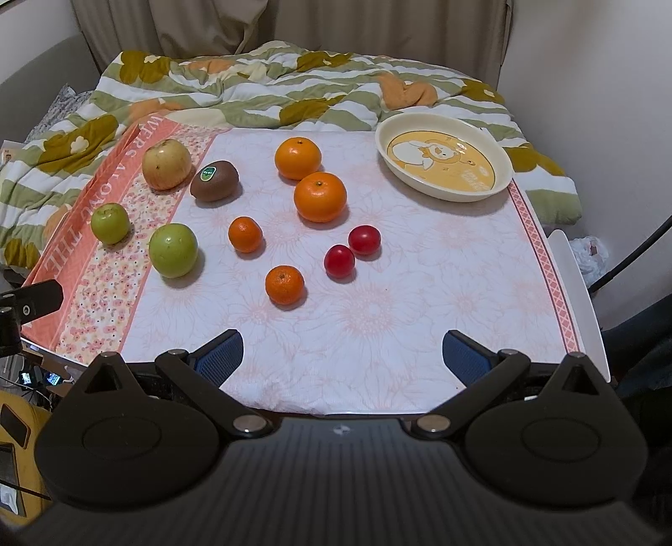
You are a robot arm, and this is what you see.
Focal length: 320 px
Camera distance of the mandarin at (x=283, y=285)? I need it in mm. 279 millimetres
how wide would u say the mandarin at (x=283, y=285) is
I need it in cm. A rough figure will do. 4 centimetres
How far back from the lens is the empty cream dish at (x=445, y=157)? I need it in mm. 439 millimetres
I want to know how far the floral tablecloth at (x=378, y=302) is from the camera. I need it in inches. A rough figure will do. 12 inches
